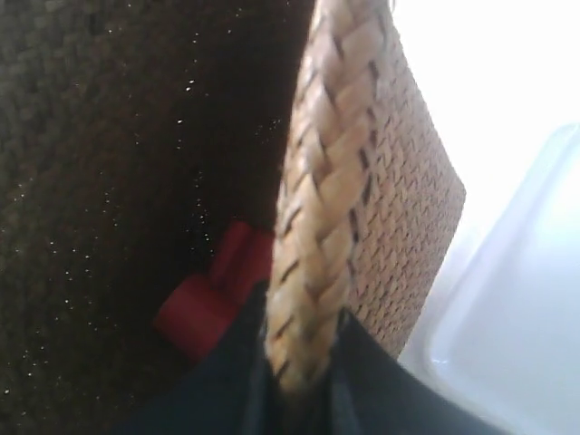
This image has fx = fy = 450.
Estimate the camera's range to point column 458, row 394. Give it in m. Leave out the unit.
0.299

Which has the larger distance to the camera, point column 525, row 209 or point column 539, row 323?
point column 525, row 209

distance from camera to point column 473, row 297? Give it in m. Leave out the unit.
0.332

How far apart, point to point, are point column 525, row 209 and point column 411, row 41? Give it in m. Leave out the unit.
0.252

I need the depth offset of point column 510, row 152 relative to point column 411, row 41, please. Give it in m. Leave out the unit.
-0.125

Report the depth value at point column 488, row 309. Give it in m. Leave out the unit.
0.324

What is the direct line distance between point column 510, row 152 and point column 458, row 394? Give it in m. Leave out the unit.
0.211

